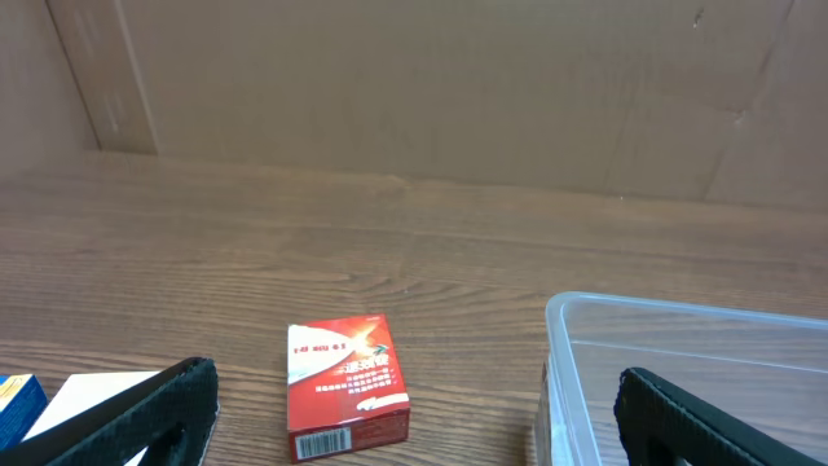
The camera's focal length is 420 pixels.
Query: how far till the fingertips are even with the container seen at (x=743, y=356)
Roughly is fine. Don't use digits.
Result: one hundred seventeen millimetres
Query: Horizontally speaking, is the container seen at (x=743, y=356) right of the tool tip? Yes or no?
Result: yes
